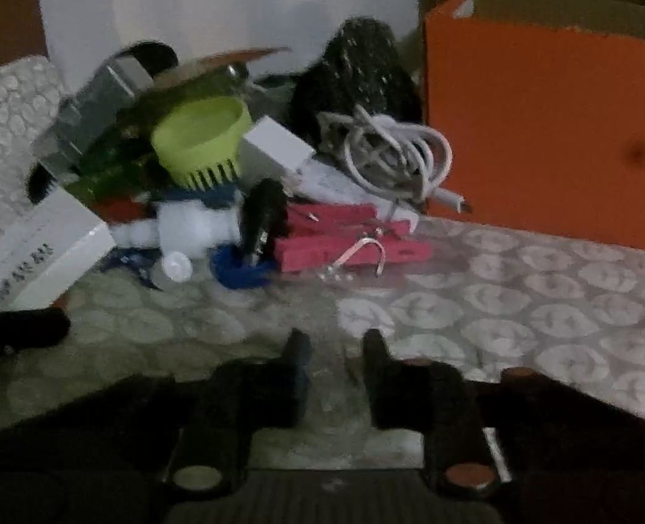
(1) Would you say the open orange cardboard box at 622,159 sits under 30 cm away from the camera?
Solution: yes
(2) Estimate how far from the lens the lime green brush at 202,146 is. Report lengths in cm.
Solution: The distance from the camera to the lime green brush at 202,146 is 22.6 cm.
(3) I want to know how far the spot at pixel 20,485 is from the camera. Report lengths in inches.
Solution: The distance from the camera to the spot at pixel 20,485 is 2.0 in.
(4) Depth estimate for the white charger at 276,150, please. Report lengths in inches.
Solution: In this image, the depth of the white charger at 276,150 is roughly 8.8 in.
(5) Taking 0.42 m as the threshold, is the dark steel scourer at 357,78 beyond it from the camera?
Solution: no
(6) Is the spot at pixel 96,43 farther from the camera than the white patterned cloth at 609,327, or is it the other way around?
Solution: Comparing how far the spot at pixel 96,43 and the white patterned cloth at 609,327 are from the camera, the farther is the spot at pixel 96,43.
